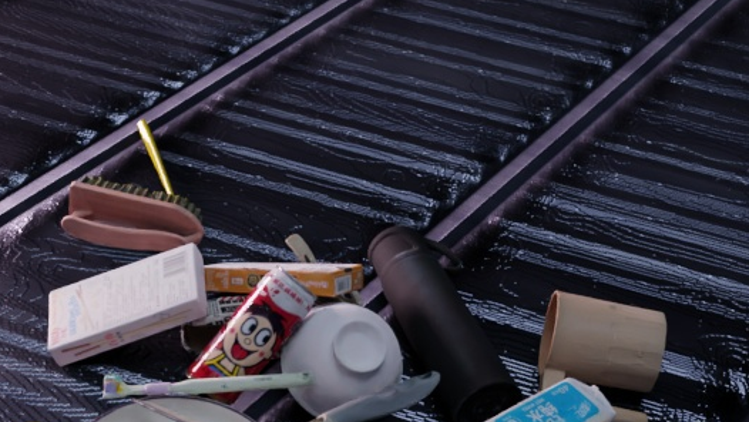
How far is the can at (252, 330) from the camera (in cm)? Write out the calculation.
Edge pixels: (283, 269), (190, 378)
Physical size ≈ 13.2 cm
Apparent size = √((283 − 190)² + (378 − 269)²) = 143 px
Focal length ≈ 1310 px
Depth = focal length × physical size / apparent size = 1310 × 13.2 / 143 = 120.9 cm
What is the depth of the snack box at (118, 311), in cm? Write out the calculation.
Edge pixels: (47, 332), (204, 277)
Physical size ≈ 16.0 cm
Apparent size = √((204 − 47)² + (332 − 277)²) = 166 px
Depth = focal length × physical size / apparent size = 1310 × 16.0 / 166 = 126.3 cm
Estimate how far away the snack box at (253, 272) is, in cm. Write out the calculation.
Edge pixels: (204, 279), (364, 279)
Physical size ≈ 15.7 cm
Apparent size = 364 − 204 = 160 px
Depth = focal length × physical size / apparent size = 1310 × 15.7 / 160 = 128.5 cm
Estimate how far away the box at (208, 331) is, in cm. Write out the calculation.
Edge pixels: (183, 349), (352, 293)
Physical size ≈ 17.2 cm
Apparent size = √((352 − 183)² + (349 − 293)²) = 178 px
Depth = focal length × physical size / apparent size = 1310 × 17.2 / 178 = 126.6 cm
